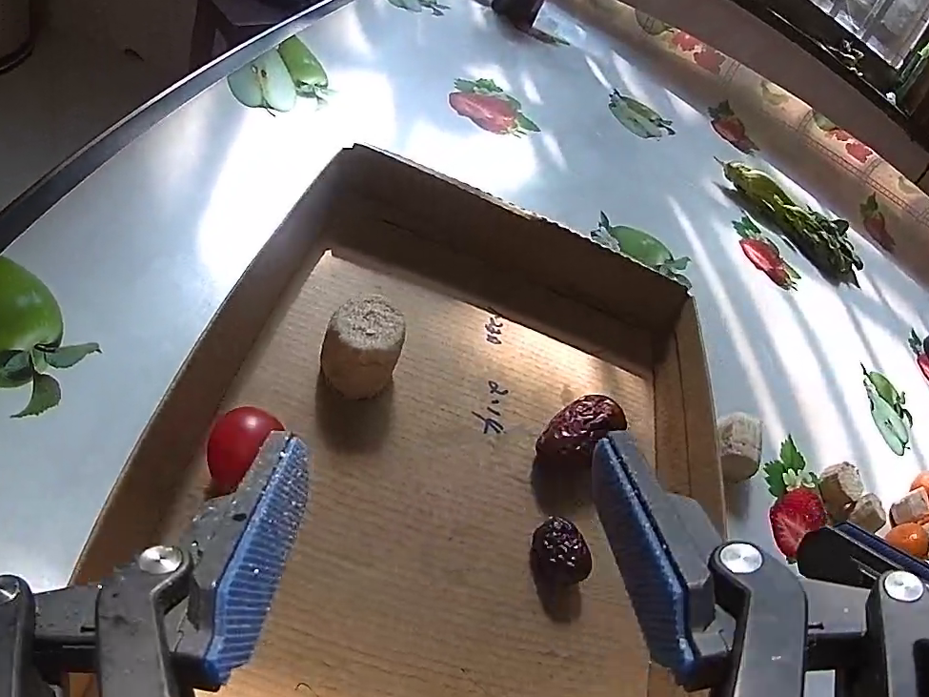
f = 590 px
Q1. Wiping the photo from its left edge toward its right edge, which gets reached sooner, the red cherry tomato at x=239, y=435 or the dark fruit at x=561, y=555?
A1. the red cherry tomato

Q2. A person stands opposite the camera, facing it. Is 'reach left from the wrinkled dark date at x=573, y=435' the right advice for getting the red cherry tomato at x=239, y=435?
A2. no

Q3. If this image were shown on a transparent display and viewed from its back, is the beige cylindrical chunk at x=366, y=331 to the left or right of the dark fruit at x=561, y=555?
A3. right

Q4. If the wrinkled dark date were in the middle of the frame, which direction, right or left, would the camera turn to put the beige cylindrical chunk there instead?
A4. left

